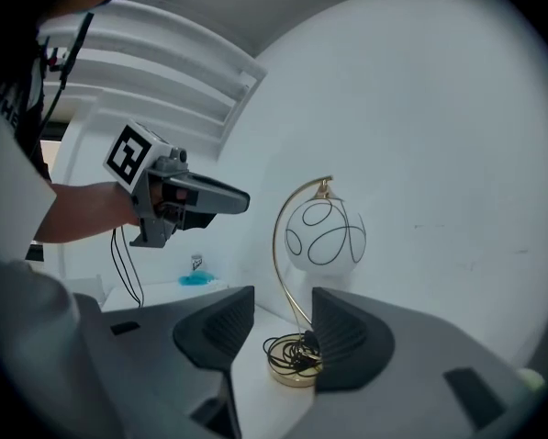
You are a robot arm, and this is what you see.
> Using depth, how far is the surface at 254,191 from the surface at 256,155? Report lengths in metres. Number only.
0.172
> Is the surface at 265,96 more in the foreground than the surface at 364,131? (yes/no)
no
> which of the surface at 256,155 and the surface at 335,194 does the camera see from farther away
surface at 256,155
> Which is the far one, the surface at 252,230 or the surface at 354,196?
surface at 252,230
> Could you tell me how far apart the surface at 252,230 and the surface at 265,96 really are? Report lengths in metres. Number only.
0.707
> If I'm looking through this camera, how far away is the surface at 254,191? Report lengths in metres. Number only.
0.574
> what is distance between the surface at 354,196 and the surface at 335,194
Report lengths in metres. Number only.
0.051
